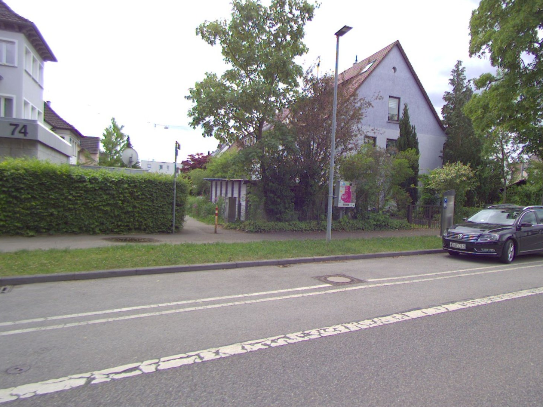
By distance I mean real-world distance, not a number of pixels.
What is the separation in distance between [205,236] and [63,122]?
89.8 feet

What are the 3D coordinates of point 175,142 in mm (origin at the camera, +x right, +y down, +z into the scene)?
(-3064, -1863, 11979)

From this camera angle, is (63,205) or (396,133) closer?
(63,205)

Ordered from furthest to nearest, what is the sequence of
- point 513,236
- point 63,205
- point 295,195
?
point 295,195 > point 63,205 > point 513,236

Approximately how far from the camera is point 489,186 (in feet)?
92.4

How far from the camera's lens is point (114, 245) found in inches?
336

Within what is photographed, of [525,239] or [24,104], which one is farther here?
[24,104]

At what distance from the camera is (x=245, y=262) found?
8.02 m

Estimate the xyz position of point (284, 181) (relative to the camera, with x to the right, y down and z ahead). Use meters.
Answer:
(0.49, -0.81, 14.00)

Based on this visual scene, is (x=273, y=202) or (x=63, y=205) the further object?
(x=273, y=202)

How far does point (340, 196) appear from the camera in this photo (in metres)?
15.1

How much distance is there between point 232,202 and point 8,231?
731cm

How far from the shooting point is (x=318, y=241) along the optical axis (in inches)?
401

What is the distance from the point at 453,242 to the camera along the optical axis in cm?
997

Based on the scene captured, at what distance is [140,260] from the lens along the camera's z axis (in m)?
7.46

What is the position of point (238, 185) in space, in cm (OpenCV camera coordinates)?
(-155, -80, 1746)

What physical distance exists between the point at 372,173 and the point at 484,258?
6669mm

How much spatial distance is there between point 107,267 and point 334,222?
1001 cm

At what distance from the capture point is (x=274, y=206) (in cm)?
1403

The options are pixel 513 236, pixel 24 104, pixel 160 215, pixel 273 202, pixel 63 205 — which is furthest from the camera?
pixel 24 104

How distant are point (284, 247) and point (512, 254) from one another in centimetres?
677

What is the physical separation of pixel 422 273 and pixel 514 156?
1948 cm

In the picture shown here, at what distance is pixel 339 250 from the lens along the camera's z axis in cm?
958
